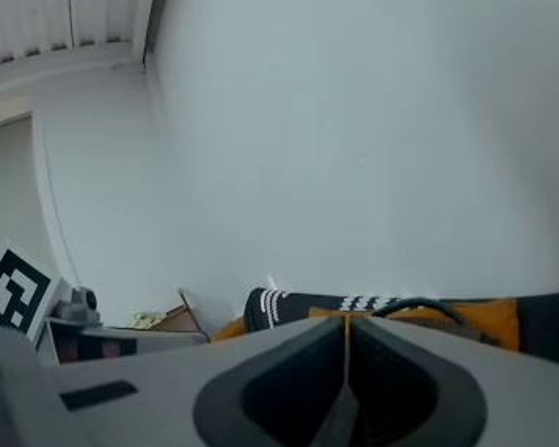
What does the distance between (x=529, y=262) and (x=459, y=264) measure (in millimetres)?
141

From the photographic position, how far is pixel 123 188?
1.747 m

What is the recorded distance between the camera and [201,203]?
5.243 ft

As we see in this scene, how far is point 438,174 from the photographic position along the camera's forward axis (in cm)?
36.9

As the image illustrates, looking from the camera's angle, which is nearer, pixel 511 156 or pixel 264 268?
pixel 511 156

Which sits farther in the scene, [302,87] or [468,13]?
[302,87]

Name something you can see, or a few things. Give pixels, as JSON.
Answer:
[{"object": "thin top handle", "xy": [424, 308]}]

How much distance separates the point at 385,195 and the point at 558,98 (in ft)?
1.243

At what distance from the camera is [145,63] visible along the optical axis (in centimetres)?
185.7

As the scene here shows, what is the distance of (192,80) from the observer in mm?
1176

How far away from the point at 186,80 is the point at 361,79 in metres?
1.218

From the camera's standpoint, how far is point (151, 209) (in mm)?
1829

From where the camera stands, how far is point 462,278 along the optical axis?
398 mm

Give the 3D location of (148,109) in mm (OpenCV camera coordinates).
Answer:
(-1173, -932, 1881)

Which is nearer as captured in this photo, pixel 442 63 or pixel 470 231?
pixel 442 63

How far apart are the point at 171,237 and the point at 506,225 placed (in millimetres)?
1992

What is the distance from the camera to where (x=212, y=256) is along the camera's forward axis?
1817mm

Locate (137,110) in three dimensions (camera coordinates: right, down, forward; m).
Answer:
(-1.249, -0.899, 1.837)
